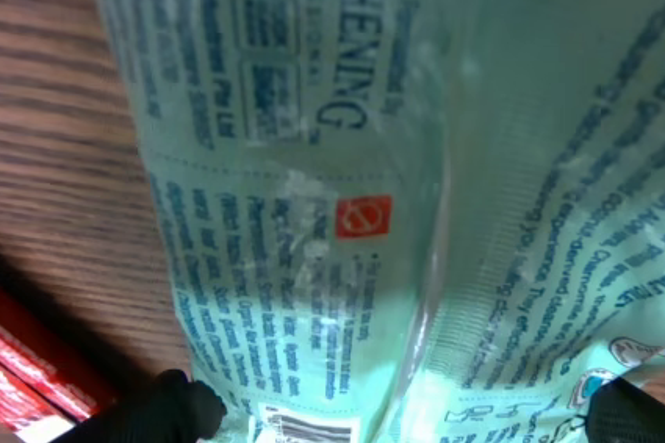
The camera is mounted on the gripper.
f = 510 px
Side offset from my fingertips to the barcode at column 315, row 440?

left: 1.5 cm

